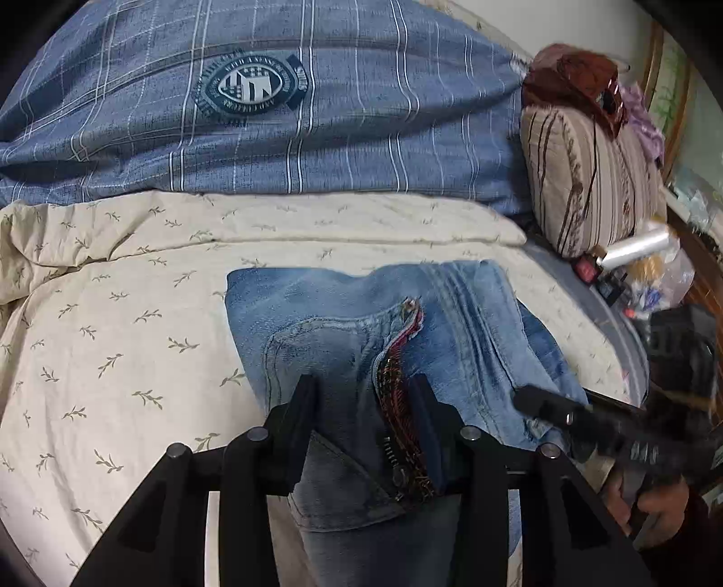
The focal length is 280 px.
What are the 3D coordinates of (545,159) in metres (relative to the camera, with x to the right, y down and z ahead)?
(0.345, -0.282, 0.372)

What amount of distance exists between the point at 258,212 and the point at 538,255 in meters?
0.476

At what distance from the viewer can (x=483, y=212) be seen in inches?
15.69

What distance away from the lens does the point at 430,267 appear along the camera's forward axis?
0.186 m

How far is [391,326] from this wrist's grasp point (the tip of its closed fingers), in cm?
3.7

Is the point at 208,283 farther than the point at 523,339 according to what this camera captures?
Yes

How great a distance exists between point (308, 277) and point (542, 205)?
526mm

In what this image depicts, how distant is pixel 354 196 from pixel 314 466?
13.46 inches

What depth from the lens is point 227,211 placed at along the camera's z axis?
0.929ft

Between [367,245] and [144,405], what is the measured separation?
0.268 m

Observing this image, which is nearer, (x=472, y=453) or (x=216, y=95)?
(x=472, y=453)

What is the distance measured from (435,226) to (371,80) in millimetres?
256

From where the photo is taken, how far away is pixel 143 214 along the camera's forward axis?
9.74 inches

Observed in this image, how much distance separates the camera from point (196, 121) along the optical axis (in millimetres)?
235

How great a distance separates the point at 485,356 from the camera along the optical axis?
0.154 meters

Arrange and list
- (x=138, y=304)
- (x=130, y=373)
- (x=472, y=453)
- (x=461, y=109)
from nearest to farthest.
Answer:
1. (x=472, y=453)
2. (x=130, y=373)
3. (x=138, y=304)
4. (x=461, y=109)

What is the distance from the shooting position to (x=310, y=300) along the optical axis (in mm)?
156

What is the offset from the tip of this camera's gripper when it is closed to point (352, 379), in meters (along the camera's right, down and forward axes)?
(-0.004, -0.001, 0.002)

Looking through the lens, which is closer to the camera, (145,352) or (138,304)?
(145,352)

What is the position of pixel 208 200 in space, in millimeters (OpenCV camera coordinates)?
(-190, -137, 288)

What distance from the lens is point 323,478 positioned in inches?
4.10

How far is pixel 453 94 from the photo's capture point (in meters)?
0.345

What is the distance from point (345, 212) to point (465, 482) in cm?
32.3

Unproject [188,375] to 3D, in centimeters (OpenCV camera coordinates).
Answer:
(-11.5, 4.4, 15.6)

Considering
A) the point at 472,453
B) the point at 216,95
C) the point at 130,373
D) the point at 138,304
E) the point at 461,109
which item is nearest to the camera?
the point at 472,453

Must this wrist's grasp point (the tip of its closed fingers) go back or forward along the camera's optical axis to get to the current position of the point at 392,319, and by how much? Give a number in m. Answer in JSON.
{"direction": "forward", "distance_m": 0.024}

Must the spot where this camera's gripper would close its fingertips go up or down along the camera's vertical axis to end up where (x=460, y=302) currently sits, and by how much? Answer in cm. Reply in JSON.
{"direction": "up", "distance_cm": 4.0}
